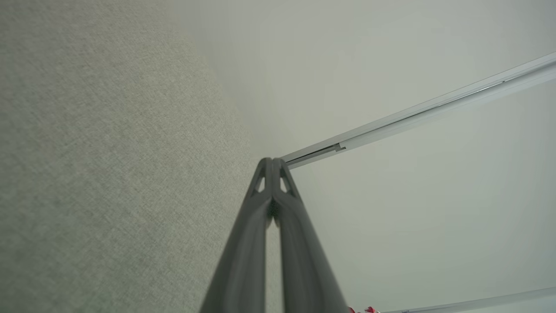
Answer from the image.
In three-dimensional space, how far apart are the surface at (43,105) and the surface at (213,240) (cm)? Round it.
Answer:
17 cm
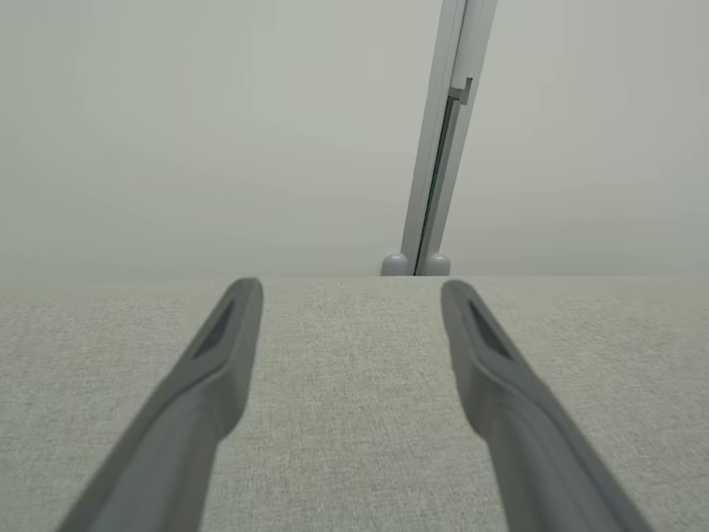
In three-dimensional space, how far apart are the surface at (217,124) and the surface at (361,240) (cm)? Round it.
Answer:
26 cm
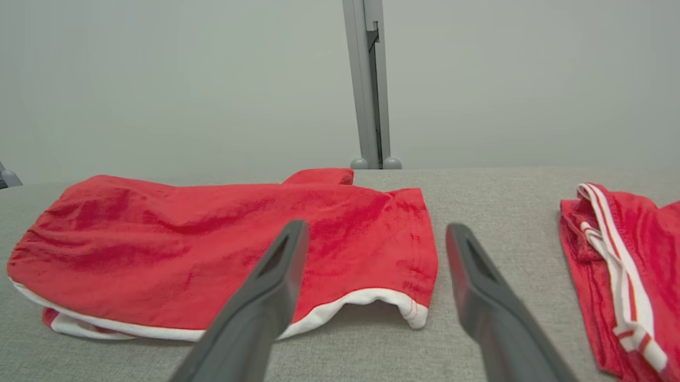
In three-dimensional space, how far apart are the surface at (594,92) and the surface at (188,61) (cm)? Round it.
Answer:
77 cm
